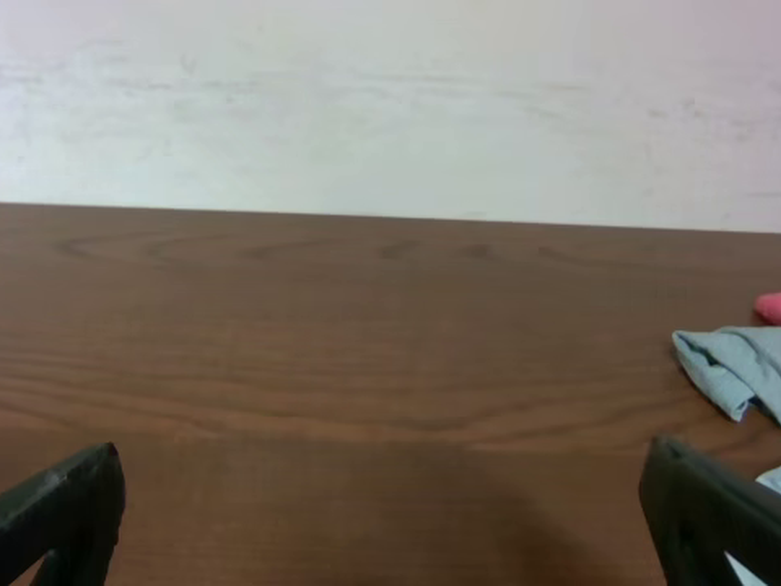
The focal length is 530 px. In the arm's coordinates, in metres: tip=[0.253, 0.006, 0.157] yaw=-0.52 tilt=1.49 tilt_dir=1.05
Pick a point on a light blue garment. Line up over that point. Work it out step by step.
Light blue garment: at (767, 365)
Where the gripper would land: below the image
Error right in the image ≈ 0.260 m
Error up in the image ≈ 0.219 m
Image right, in the arm's axes = (cos(yaw), sin(yaw)) = (cos(-0.52), sin(-0.52)) = (0.868, -0.497)
Image up, in the arm's axes = (-sin(yaw), cos(yaw)) = (0.497, 0.868)
Move = error right × image right + error up × image up = 0.260 × (0.868, -0.497) + 0.219 × (0.497, 0.868) = (0.335, 0.061) m
New position = tip + move = (0.253, 0.006) + (0.335, 0.061) = (0.588, 0.067) m
Length of the move = √(0.335² + 0.061²) = 0.341 m
Already lined up (within 0.02 m)? 0.341 ≥ 0.02, so no
